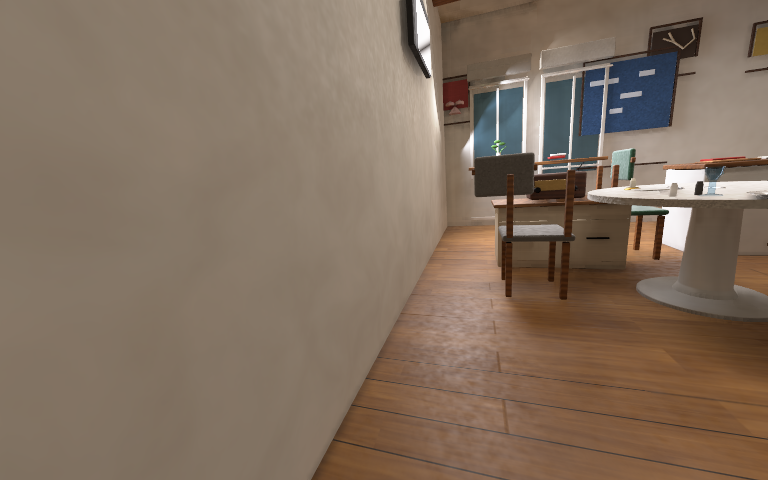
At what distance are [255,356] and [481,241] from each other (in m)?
3.83

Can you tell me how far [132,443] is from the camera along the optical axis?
18.56 inches

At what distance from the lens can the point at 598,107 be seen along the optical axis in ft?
14.44

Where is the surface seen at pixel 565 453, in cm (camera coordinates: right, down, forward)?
(63.3, 74.5, 99.5)

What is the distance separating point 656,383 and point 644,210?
217.8cm

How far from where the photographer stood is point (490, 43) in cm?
469.7

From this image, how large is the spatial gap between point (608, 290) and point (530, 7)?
460.9 centimetres

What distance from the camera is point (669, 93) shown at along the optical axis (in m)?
4.12

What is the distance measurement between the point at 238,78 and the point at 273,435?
0.94m

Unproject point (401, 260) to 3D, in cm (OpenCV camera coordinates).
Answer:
(13.3, 15.6, 216.4)

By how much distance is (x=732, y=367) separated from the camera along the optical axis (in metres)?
1.33

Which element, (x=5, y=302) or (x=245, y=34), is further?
(x=245, y=34)

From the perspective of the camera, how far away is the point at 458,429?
44.13 inches

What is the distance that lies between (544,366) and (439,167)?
351.1 centimetres

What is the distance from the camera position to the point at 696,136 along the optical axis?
13.738 feet

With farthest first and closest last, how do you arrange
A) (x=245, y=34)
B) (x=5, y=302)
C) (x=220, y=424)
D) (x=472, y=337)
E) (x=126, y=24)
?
1. (x=472, y=337)
2. (x=245, y=34)
3. (x=220, y=424)
4. (x=126, y=24)
5. (x=5, y=302)

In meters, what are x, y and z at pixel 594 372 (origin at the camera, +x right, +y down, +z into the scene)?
(1.011, 0.637, 1.370)

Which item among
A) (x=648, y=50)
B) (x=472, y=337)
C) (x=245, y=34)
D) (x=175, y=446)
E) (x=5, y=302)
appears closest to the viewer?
(x=5, y=302)

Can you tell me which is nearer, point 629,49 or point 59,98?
point 59,98

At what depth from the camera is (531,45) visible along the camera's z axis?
453.9 cm

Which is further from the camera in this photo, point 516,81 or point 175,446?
point 516,81

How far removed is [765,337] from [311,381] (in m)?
2.36

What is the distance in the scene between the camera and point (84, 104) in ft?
1.37
